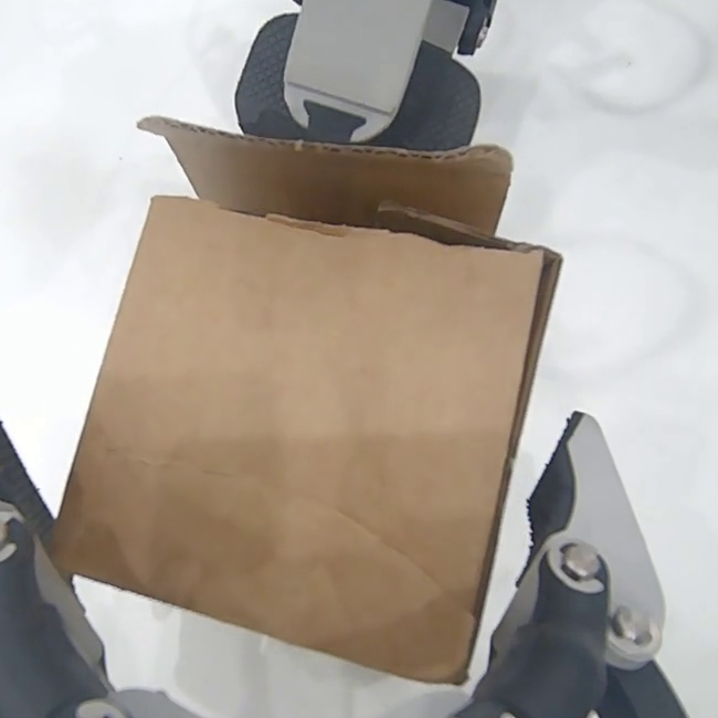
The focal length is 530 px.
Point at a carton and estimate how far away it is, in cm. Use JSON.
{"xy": [295, 453], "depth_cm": 9.9}
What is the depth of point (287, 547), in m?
0.09
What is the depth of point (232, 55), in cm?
24.4
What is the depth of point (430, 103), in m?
0.12
